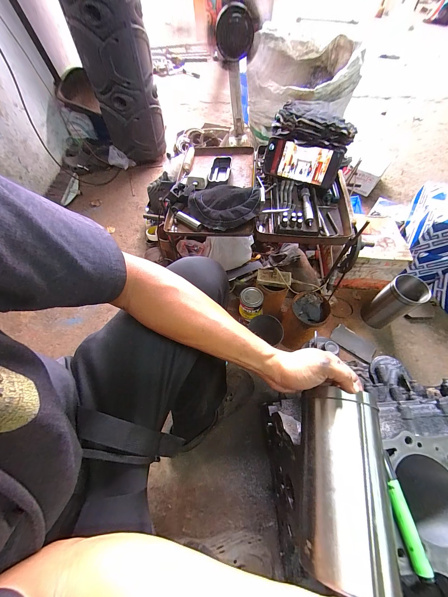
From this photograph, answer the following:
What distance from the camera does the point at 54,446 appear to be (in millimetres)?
224

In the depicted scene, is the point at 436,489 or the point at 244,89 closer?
the point at 436,489

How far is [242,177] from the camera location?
2.040 ft

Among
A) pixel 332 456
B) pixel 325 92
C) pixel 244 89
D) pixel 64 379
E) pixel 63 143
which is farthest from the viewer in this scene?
pixel 63 143

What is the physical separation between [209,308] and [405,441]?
1.223 feet

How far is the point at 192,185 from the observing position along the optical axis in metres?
0.556

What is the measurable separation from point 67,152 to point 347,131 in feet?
4.727

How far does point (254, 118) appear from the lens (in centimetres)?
80.9

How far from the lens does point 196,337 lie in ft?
1.033

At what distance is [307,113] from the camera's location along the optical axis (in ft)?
1.592

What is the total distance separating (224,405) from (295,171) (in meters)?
0.594

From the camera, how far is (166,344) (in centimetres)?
37.0

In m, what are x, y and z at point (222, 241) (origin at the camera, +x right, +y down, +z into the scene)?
(-0.004, -0.184, 0.735)

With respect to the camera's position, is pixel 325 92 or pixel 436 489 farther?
pixel 325 92

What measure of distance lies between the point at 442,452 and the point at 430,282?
714mm

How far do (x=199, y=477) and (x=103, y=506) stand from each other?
14.35 inches

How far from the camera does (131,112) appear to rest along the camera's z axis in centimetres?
106.8

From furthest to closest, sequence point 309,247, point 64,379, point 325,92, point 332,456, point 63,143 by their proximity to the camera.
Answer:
point 63,143
point 309,247
point 325,92
point 64,379
point 332,456

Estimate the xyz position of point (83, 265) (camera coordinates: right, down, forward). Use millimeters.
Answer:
(-141, -33, 231)

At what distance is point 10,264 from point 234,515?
680 millimetres

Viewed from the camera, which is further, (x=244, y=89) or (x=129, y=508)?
(x=244, y=89)

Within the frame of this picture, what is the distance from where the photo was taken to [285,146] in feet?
1.693

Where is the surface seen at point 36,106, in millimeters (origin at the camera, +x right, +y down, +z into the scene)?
(-889, -911, 1091)
